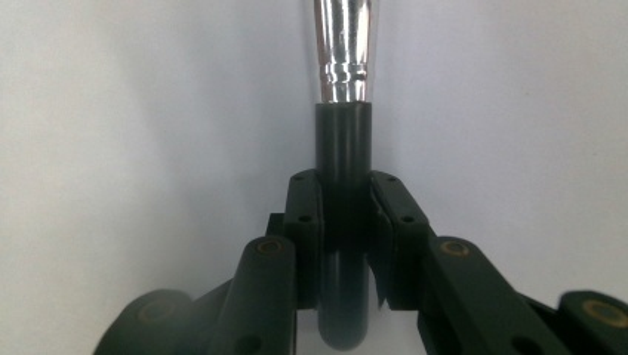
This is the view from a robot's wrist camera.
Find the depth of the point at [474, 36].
0.100 m.

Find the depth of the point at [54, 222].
0.117 m.

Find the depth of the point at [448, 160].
0.107 m.

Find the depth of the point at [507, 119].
0.104 m.

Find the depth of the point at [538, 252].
0.112 m.

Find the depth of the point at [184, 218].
0.114 m.

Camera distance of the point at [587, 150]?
0.105 m.

